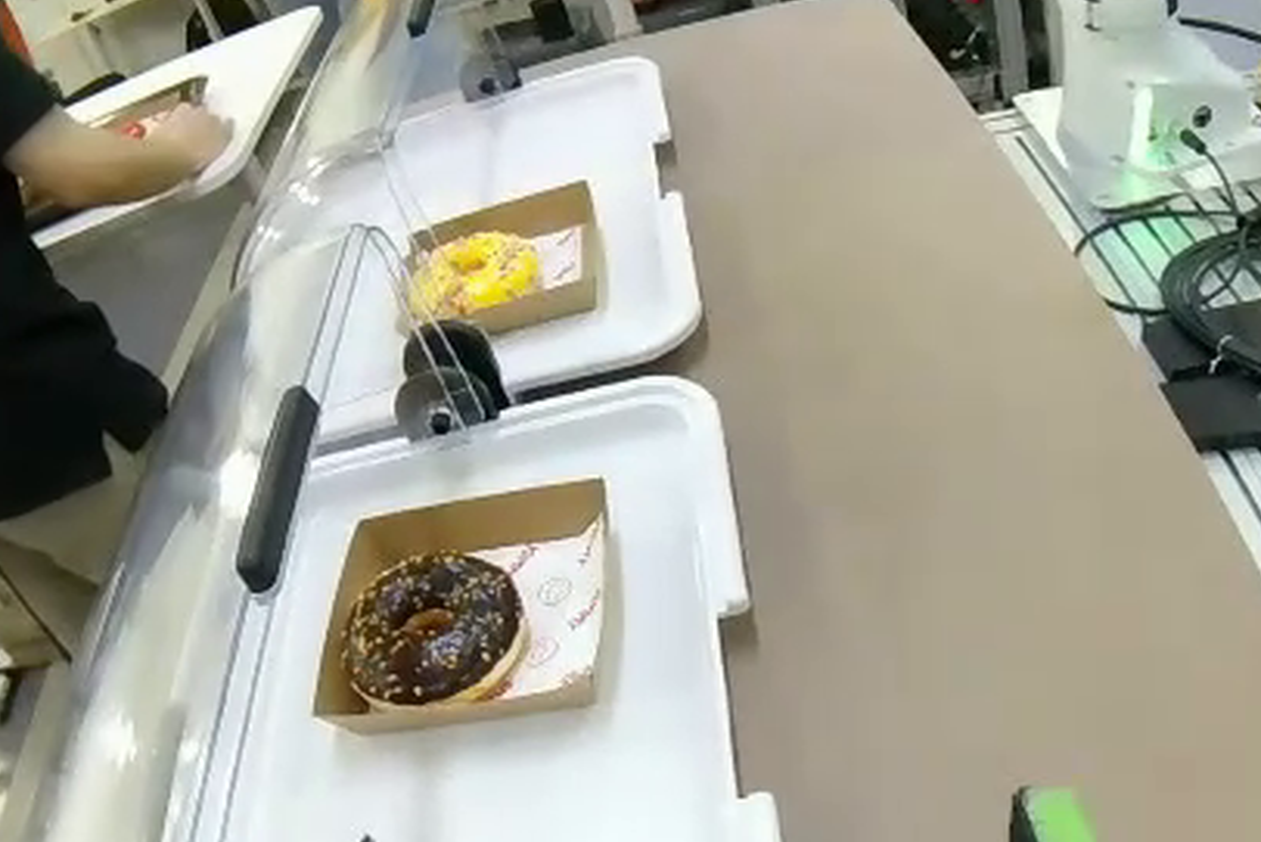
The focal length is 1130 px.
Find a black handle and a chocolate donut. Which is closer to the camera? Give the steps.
Black handle: at (265, 532), depth ≈ 35.7 cm
Chocolate donut: at (436, 626), depth ≈ 54.5 cm
Compare the depths: 35.7 < 54.5
Closer to the camera: black handle
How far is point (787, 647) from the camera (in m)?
0.516
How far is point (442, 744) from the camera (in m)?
0.523
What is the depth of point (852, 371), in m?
0.636
